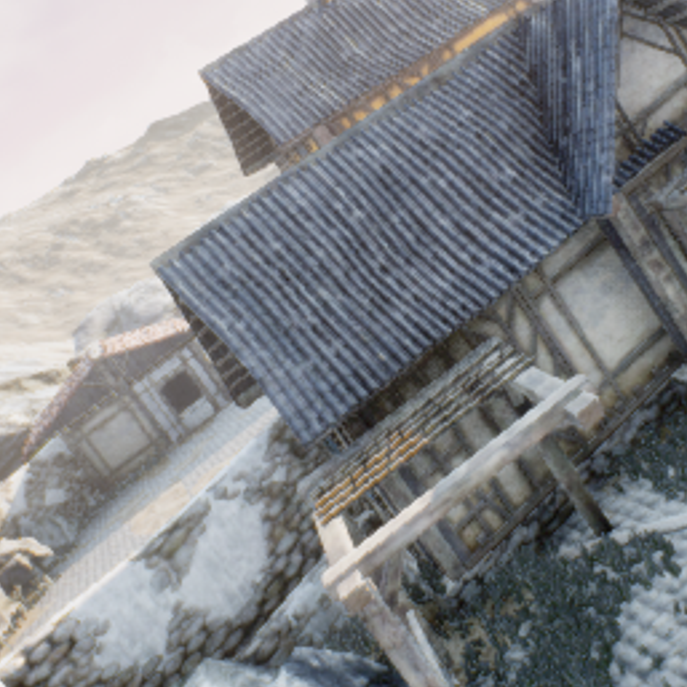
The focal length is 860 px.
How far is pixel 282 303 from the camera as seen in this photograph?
12571 millimetres

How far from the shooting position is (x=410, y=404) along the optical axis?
1136 cm

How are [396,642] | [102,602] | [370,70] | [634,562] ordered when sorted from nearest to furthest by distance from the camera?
[396,642]
[634,562]
[102,602]
[370,70]

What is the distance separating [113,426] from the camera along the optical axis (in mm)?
34177

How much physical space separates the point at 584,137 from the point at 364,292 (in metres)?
4.13

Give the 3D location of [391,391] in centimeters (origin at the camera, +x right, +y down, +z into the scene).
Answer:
(73, 56, 1221)

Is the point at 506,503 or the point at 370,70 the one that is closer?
the point at 506,503

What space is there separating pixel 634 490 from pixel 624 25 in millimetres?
7170

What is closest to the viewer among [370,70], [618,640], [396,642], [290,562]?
[396,642]

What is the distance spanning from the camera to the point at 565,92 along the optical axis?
13082 millimetres

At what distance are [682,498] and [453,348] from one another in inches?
144

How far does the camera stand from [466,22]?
73.8ft

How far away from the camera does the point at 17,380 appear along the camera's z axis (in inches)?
1946

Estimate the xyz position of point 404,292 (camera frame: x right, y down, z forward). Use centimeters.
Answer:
(94, -83, 1242)

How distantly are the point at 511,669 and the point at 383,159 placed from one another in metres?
7.51

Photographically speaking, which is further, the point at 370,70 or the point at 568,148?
the point at 370,70

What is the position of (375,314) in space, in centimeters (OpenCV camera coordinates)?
(50, -51, 1223)

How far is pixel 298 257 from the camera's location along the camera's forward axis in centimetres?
1299

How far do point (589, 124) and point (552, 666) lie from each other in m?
7.36

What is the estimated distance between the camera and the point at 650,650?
9.76 metres

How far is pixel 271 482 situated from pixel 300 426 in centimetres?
372

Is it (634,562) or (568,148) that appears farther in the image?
(568,148)

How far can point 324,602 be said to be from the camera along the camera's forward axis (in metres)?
14.3
